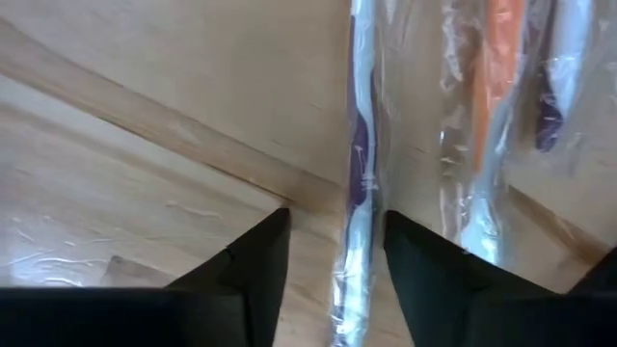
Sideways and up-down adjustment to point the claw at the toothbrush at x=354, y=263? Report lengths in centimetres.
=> 0.5 cm right; 1.2 cm down
